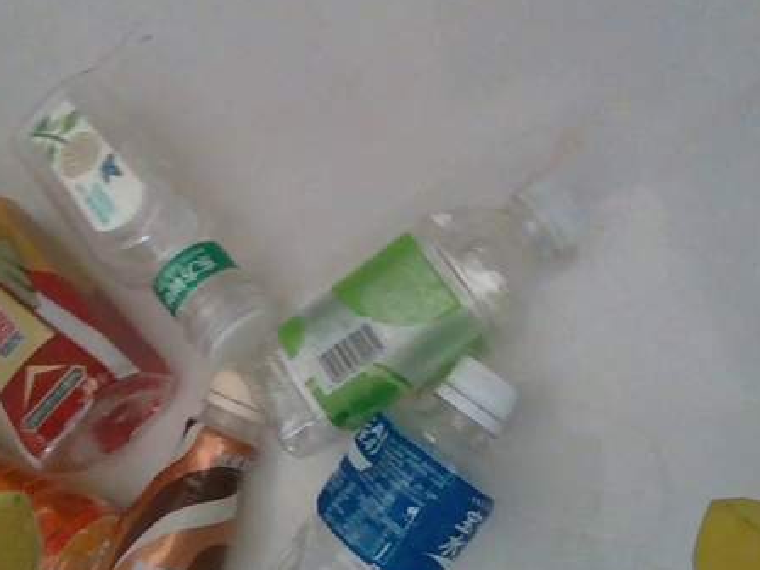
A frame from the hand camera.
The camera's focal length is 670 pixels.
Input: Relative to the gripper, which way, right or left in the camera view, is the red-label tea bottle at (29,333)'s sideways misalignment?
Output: left
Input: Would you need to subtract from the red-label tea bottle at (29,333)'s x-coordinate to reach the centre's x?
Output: no
